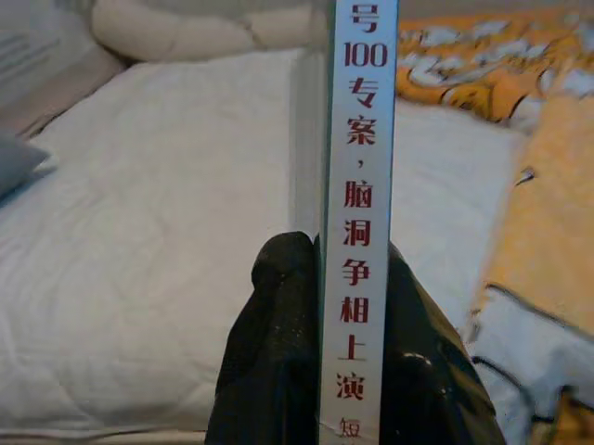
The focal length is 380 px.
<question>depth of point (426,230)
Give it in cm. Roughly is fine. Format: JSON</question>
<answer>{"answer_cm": 45}</answer>
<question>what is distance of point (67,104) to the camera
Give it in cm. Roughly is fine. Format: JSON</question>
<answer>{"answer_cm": 93}</answer>
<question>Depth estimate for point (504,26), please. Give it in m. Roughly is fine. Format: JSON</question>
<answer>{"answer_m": 1.13}</answer>
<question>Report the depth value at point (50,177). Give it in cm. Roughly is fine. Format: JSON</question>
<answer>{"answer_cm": 63}</answer>
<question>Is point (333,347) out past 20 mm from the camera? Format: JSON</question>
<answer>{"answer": true}</answer>
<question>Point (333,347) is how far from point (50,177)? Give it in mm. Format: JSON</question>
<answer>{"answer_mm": 720}</answer>
